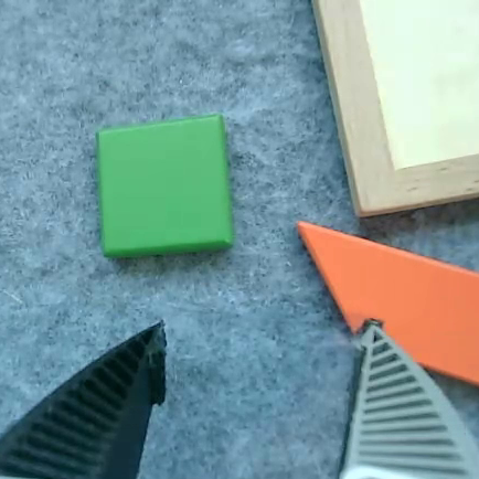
Would the claim 'the green square sits to the left of the orange parallelogram from the camera's view' be a mistake?
no
Using top-left origin pixel coordinates, which of the orange parallelogram or the green square has the maximum vertical coordinate?
the orange parallelogram
To put a marker next to the green square on the side farthest from the orange parallelogram, should it go on the left or right of the green square in the photo?
left
If the photo were read like a map with north at the top, which of the orange parallelogram or the green square would be further north?
the green square
